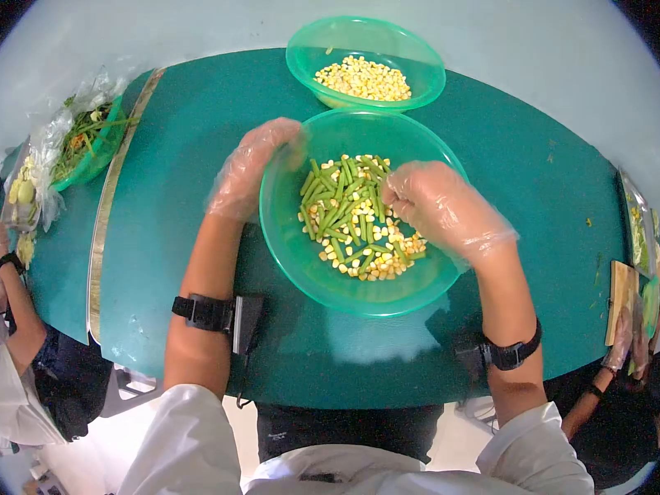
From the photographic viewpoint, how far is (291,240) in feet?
1.00

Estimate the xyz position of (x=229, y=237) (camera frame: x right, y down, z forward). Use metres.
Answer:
(-0.109, -0.011, 0.259)

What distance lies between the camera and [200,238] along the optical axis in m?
0.25

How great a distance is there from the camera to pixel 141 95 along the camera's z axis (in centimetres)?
35.2

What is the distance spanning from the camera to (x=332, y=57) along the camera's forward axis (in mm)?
361

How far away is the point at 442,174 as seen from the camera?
0.21 metres

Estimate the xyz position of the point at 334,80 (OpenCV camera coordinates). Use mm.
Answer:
(9, -275, 351)

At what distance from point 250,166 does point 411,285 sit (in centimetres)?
23.4

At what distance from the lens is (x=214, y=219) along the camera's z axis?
0.25 meters

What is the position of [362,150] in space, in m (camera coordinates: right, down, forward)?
(0.045, -0.135, 0.334)

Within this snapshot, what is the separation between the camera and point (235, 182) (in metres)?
0.24

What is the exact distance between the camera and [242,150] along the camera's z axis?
23.7 centimetres

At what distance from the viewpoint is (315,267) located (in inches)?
11.96
